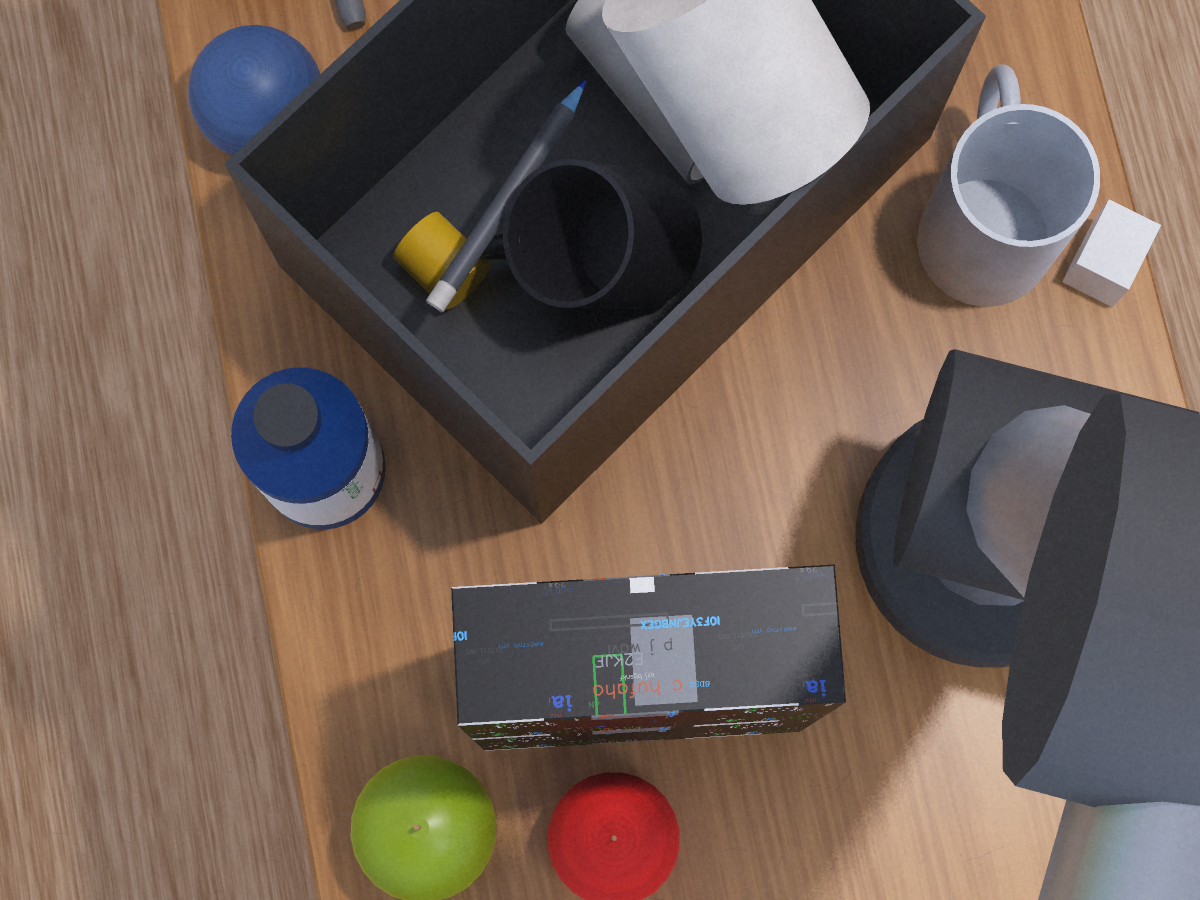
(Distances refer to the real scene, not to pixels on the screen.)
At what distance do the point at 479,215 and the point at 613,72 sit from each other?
0.110 metres

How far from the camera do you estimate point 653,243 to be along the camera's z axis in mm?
1045

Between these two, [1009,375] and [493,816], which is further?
[493,816]

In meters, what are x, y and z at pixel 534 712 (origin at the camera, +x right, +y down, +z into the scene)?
(-0.027, 0.110, 0.883)

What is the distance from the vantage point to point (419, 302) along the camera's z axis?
1131 mm

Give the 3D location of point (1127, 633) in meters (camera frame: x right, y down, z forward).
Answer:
(0.122, 0.042, 0.486)

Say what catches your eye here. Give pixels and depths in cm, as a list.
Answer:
- box (647, 657): 88.7 cm
- cylinder (436, 255): 110.0 cm

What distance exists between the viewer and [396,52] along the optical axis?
3.343 feet

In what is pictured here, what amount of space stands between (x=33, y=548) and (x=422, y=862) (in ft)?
2.704

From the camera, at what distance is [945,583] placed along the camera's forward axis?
3.492 feet

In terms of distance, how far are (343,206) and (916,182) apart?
1.017 ft

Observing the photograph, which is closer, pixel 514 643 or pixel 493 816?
pixel 514 643

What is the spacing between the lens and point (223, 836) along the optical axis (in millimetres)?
1692

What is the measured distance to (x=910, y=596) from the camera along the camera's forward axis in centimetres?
106.8

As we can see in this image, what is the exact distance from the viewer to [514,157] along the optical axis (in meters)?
1.146

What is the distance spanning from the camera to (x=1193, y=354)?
1.767 m

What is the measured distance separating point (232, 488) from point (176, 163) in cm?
28.7

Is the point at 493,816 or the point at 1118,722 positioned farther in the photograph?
the point at 493,816
